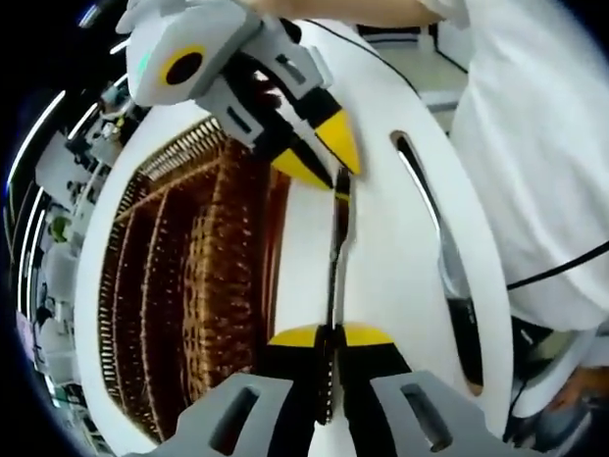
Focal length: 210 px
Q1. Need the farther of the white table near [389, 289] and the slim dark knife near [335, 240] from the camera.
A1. The slim dark knife

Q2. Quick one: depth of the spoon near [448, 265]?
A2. 11.0 centimetres

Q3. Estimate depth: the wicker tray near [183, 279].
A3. 16.7 centimetres

